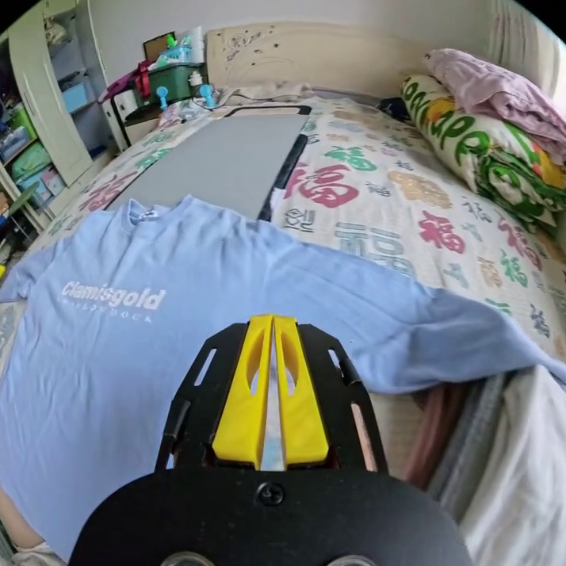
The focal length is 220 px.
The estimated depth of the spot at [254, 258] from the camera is 35 cm.
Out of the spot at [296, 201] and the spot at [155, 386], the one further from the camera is the spot at [296, 201].
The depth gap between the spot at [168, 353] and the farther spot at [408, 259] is 11 cm.
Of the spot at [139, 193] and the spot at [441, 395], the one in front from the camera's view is the spot at [441, 395].
